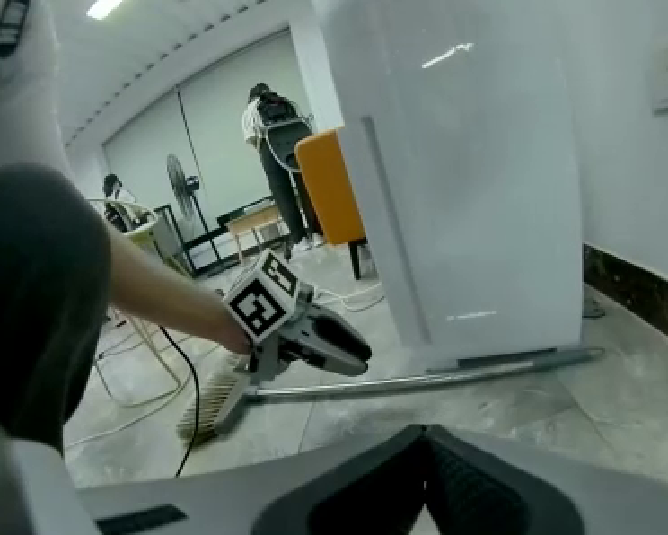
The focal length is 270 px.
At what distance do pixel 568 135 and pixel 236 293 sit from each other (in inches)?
16.73

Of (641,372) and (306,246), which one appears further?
(306,246)

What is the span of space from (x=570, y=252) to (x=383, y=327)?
45.2cm

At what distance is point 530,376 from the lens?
0.303 metres

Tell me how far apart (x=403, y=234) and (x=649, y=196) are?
0.381 m

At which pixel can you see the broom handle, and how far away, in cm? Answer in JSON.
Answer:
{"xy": [439, 379], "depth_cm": 38.4}

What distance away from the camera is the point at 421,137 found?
299 millimetres

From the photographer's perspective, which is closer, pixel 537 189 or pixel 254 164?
pixel 537 189

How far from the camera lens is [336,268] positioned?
1.341 meters

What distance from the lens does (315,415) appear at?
0.445 meters

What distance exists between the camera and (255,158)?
3.417m

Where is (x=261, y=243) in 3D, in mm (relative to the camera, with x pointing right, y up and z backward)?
(-897, 299, -3474)

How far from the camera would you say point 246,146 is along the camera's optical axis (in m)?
3.403

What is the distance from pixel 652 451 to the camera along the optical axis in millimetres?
115

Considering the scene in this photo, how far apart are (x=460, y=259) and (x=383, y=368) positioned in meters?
0.271

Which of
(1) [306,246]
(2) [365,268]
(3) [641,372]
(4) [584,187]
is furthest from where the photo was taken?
(1) [306,246]

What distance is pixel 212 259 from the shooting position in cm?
383.7

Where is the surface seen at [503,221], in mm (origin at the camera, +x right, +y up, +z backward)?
(202, 61, -284)
